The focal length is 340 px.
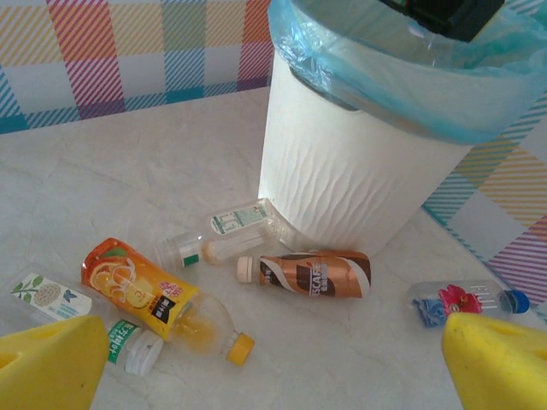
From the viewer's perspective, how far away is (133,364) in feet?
1.029

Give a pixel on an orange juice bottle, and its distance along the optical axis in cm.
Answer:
(145, 295), 34.6 cm

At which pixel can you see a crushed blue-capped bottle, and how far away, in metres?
[466,301], 0.407 metres

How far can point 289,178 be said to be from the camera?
394 mm

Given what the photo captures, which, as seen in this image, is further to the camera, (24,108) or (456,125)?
(24,108)

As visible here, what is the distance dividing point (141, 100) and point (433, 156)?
1.943ft

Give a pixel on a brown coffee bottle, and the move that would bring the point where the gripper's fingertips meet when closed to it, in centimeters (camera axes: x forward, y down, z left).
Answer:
(312, 273), offset (31.2, 4.6, -5.0)

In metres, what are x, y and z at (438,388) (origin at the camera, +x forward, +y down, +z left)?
(0.388, 0.213, -0.198)

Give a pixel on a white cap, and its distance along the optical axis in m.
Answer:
[144,354], 0.317 m

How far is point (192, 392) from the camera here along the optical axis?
344 mm

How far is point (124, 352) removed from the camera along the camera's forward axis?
1.036ft

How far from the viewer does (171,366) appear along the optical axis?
1.168 ft

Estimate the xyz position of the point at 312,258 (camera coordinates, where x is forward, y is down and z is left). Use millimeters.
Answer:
(414, 64, -53)

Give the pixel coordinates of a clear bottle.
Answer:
[226, 235]

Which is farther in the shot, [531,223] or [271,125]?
[531,223]

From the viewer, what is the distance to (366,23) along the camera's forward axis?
0.448 m

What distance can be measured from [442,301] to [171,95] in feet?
2.097

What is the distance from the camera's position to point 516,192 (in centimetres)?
48.0

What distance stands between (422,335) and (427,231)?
0.619 ft

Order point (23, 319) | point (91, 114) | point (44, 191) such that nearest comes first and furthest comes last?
point (23, 319) → point (44, 191) → point (91, 114)

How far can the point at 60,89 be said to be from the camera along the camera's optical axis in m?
0.594

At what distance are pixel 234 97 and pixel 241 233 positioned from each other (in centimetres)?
39.2

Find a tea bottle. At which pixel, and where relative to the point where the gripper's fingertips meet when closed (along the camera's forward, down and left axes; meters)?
[43, 295], offset (0.231, 0.052, 0.222)
